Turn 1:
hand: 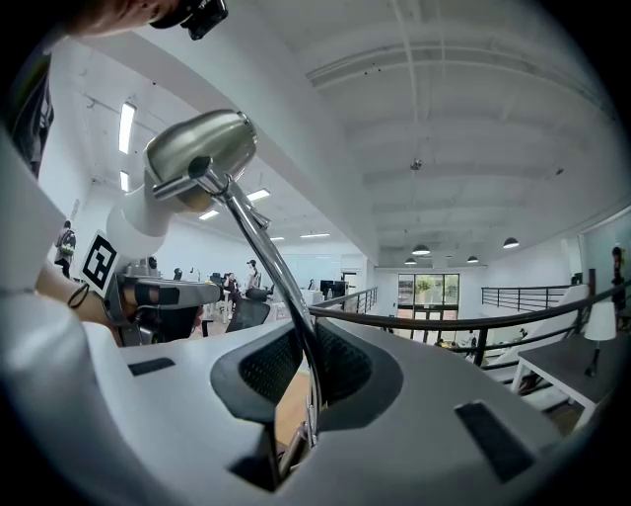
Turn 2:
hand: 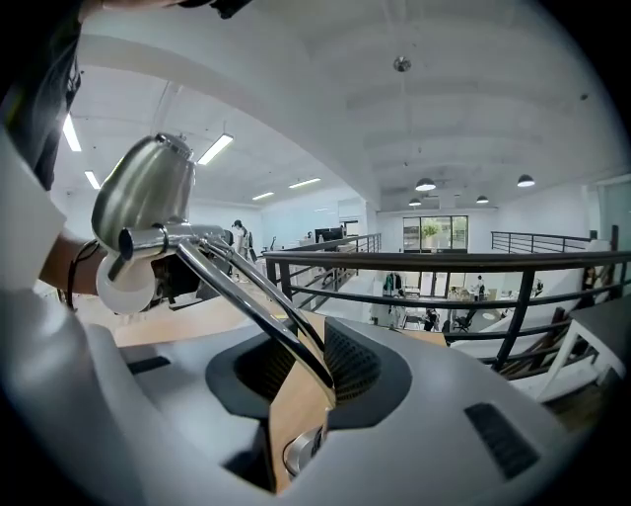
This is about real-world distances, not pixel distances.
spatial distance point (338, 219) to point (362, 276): 2.8 meters.
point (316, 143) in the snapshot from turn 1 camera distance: 1.5 meters.
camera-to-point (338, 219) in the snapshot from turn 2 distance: 5.6 meters.
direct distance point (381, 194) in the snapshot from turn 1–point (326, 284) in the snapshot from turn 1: 3.1 meters.
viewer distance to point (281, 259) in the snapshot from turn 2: 1.0 meters.
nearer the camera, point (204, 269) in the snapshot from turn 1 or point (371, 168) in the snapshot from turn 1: Point (371, 168) in the snapshot from turn 1.
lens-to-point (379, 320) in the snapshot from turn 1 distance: 1.1 meters.
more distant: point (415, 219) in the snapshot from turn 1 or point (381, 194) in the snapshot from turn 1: Point (415, 219) in the snapshot from turn 1.
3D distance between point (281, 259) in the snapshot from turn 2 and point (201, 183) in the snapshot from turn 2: 6.3 meters.
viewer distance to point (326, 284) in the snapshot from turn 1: 4.4 meters.
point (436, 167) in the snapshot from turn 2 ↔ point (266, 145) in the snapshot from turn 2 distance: 5.9 meters.
